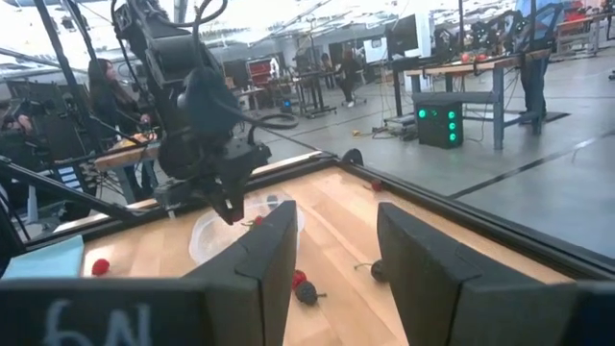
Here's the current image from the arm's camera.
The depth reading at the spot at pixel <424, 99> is 3.4 m.
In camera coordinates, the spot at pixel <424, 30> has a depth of 3.1 m.
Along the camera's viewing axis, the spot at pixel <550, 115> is 3.6 m out.
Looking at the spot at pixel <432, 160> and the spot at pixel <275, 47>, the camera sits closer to the spot at pixel <432, 160>.
